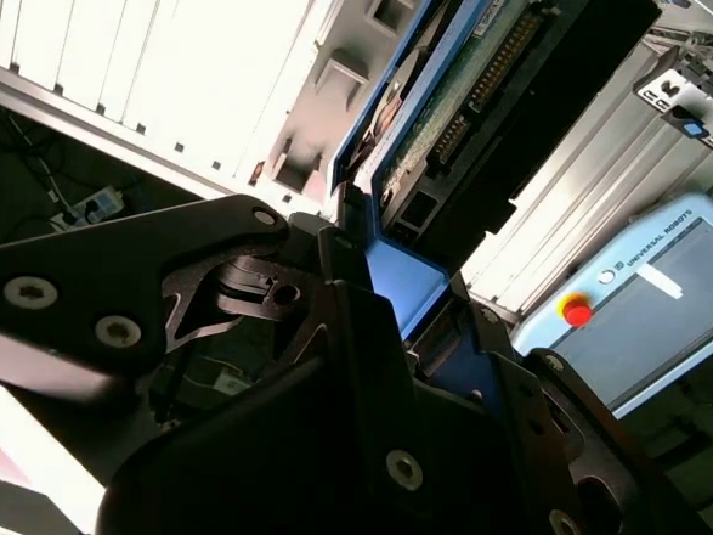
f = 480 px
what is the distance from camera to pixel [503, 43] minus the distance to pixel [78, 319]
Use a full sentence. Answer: Taking pixel [78, 319] as the reference, pixel [503, 43] is farther away by 48 mm.
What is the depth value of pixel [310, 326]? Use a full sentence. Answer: The distance from the camera to pixel [310, 326] is 98 mm.
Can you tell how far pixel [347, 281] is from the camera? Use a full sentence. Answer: The depth of pixel [347, 281] is 105 mm.
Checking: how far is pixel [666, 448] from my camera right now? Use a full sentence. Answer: Along the camera's viewing axis, pixel [666, 448] is 1991 mm out.
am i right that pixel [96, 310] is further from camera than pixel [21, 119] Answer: no
